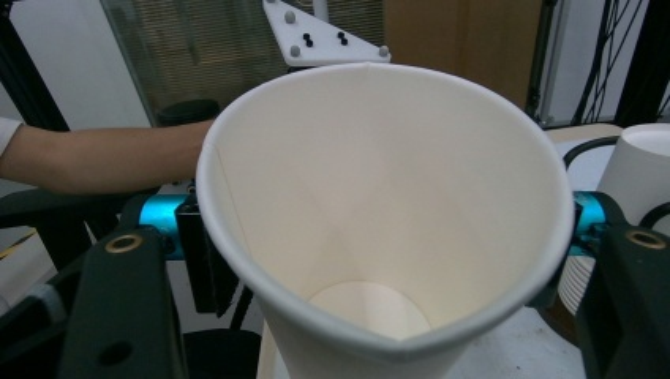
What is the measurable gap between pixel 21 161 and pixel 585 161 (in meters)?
0.713

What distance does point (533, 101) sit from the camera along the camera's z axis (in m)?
2.050

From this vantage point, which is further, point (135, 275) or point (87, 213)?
point (87, 213)

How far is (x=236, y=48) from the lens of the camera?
2.354m

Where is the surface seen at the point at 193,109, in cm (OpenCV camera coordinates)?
(-75.9, -42.8, 184.4)

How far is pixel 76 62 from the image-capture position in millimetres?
2275

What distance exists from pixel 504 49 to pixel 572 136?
62.11 inches

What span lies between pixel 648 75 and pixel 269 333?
1422mm

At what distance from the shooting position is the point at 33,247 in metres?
1.481

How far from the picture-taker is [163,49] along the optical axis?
231.8 cm

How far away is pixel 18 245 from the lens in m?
1.466

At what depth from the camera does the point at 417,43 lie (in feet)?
6.057

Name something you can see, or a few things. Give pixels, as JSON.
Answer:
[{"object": "cup", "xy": [387, 213]}]

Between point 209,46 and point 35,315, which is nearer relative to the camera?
point 35,315

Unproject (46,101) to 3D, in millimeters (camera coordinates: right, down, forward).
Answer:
(-1007, -305, 1191)

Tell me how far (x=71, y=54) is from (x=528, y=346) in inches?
114.91

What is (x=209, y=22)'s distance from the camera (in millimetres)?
2262

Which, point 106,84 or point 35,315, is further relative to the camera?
point 106,84
